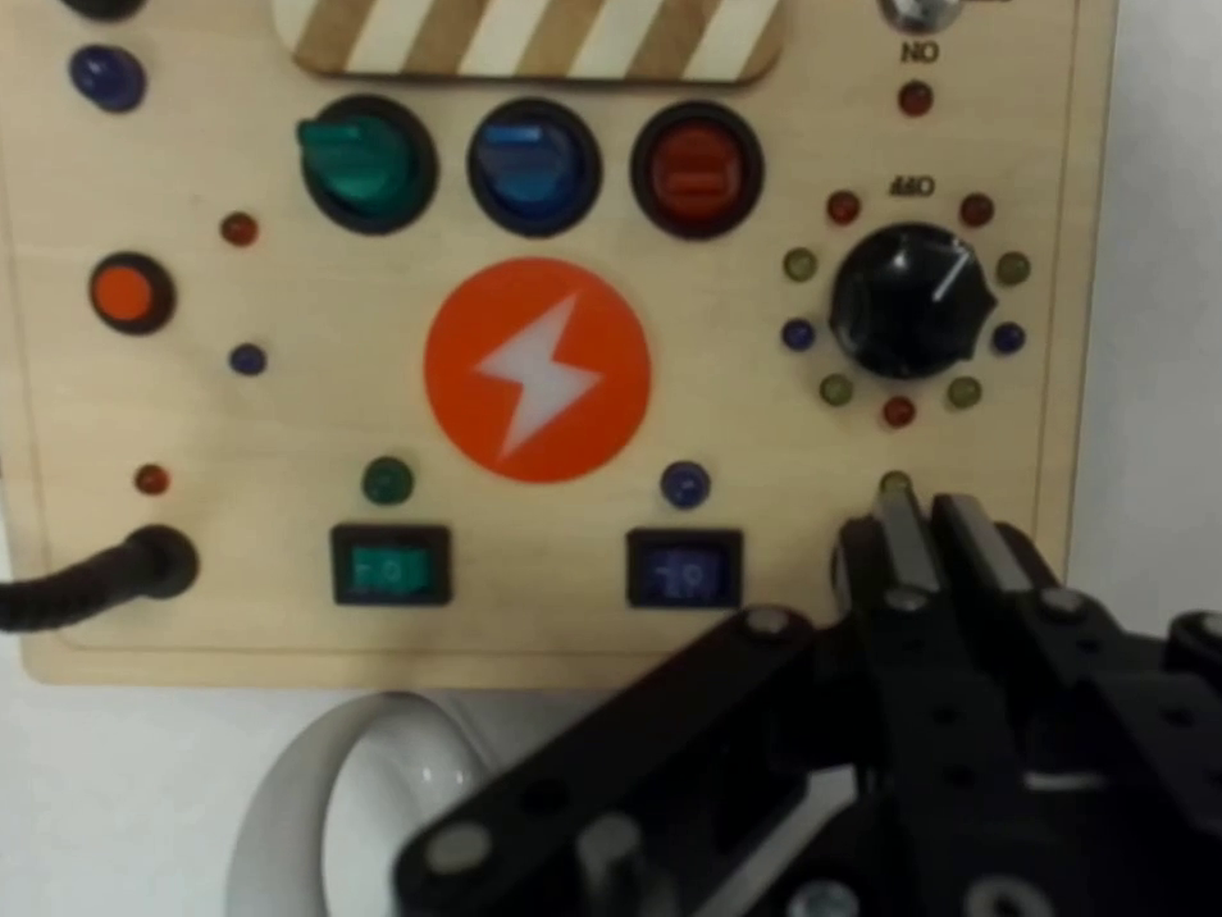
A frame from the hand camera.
Treating the picture as a map oriented with north at the top, which is further south: the green switch at (392, 565) or the black knob? The green switch.
After a left-right flip of the picture, where would the blue switch at (687, 568) sit relative to the black knob: left or right? Right.
Where would you grab the black knob, its right or left side, to pull it out toward the nearest side edge of the image? Right.
Drawing a vertical line through the green switch at (392, 565), how many of the blue switch at (687, 568) and the green switch at (392, 565) lie strictly to its right in the picture: none or one? One.
Stitching this image onto the right end of a panorama, would the green switch at (392, 565) sit nearer the stitch line than the far edge? Yes.
